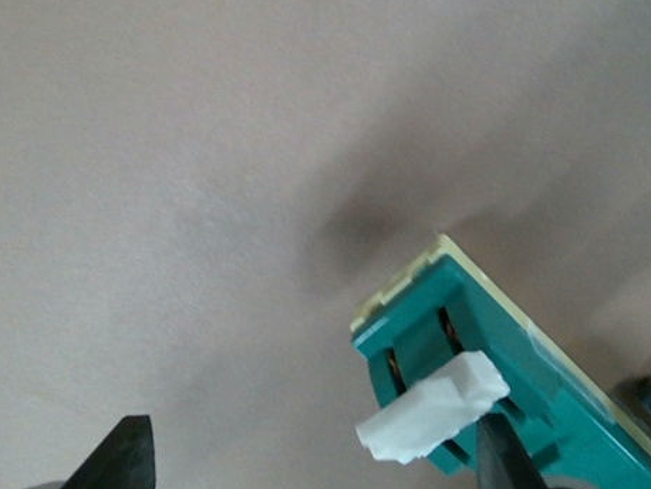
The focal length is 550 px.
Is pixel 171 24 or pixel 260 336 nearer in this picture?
pixel 171 24

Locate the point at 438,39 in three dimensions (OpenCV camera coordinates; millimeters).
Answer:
(35, -64, 167)

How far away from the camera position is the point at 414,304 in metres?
0.174

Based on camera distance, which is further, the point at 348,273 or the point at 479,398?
the point at 348,273

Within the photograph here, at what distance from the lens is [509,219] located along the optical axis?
0.183 metres

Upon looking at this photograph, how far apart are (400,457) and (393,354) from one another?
0.034m

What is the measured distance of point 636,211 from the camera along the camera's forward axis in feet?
0.571

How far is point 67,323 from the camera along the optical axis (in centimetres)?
23.2

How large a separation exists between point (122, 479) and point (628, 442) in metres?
0.152

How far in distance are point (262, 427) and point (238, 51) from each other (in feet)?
0.488

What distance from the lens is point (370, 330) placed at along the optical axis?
0.181 meters

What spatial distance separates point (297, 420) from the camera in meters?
0.228

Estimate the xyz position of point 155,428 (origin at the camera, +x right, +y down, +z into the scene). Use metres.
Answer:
(-0.073, 0.079, 0.243)

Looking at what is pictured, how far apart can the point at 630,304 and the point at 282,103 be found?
5.44 inches

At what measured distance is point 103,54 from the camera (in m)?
0.189

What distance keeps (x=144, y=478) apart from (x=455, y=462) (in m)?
0.086

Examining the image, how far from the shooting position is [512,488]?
114 millimetres

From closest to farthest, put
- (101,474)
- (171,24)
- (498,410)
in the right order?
1. (101,474)
2. (498,410)
3. (171,24)

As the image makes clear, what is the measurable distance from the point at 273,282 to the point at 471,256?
0.073m

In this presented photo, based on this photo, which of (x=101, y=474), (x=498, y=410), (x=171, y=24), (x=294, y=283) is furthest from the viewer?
(x=294, y=283)

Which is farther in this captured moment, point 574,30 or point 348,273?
point 348,273

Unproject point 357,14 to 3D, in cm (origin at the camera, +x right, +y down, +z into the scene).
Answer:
(1.0, -7.2, 16.9)

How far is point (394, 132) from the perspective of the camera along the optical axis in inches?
7.08
